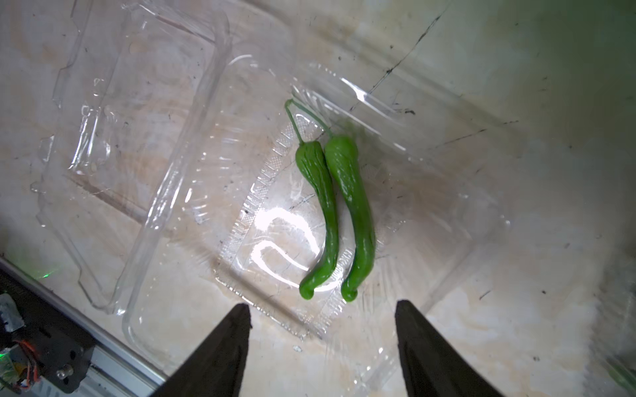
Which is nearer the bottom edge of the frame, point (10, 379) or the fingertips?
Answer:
point (10, 379)
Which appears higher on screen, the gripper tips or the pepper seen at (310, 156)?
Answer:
the pepper seen at (310, 156)
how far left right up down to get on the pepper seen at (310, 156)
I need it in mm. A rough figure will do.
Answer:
6 mm left and 48 mm up
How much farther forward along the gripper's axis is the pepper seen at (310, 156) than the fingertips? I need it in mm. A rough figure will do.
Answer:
~66 mm
